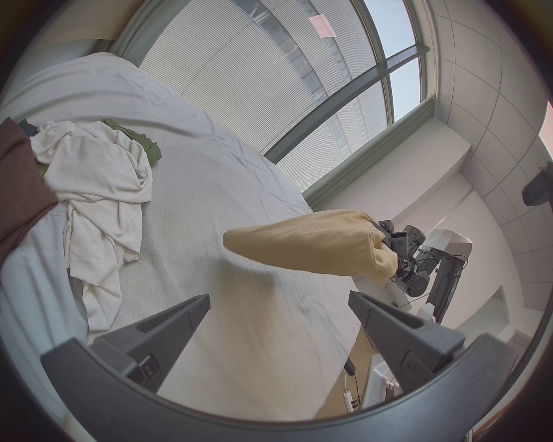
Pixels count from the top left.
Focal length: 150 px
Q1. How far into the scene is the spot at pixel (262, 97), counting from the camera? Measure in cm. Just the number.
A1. 100

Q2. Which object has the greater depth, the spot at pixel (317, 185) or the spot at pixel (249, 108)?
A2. spot at pixel (317, 185)

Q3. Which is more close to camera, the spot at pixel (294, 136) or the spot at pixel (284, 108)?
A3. spot at pixel (284, 108)

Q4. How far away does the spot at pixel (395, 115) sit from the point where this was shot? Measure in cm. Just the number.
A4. 143

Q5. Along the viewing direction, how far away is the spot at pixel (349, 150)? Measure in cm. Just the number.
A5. 168

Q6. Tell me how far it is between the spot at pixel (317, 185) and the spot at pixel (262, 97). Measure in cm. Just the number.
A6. 124

